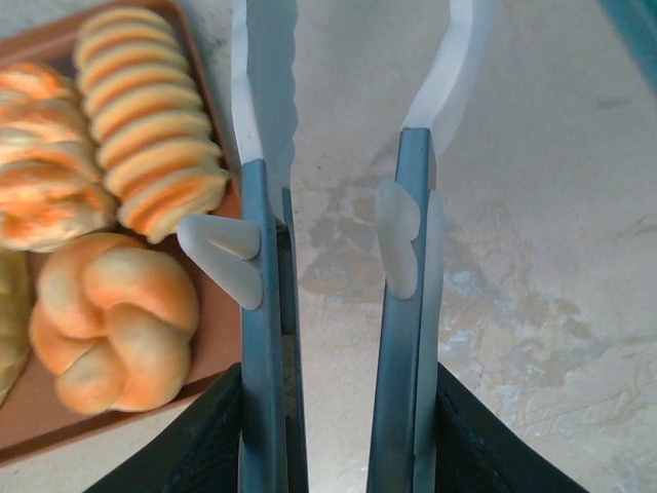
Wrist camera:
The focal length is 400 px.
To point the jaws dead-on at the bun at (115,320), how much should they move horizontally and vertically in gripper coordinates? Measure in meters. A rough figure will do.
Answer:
left: 0.11m, down: 0.06m
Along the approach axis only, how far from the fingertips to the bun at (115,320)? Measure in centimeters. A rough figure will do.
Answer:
9cm
